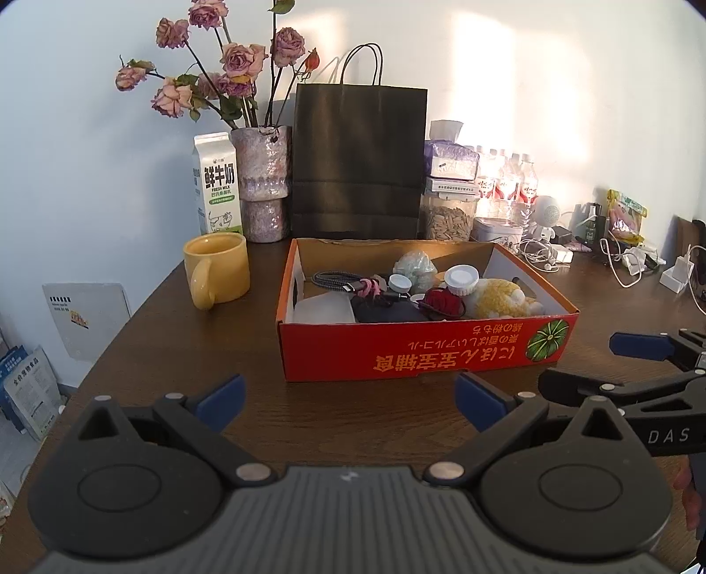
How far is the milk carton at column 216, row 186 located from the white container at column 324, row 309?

Straight line: 372mm.

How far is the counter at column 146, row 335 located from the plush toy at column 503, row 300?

Straight line: 440mm.

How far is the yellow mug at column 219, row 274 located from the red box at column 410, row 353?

Straight line: 275mm.

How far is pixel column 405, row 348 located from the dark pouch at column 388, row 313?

Straight line: 58mm.

